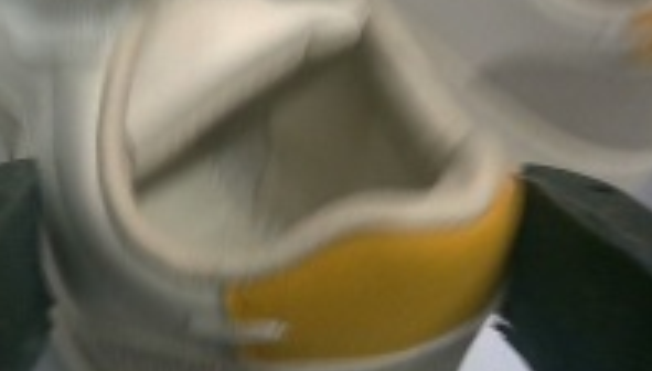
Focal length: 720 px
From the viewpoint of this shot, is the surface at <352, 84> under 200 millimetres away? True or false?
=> True.
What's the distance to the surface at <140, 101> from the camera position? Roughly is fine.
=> Around 101 millimetres.
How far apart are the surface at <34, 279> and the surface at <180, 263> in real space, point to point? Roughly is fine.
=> Around 21 millimetres.
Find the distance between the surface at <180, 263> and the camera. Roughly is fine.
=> Around 76 millimetres.
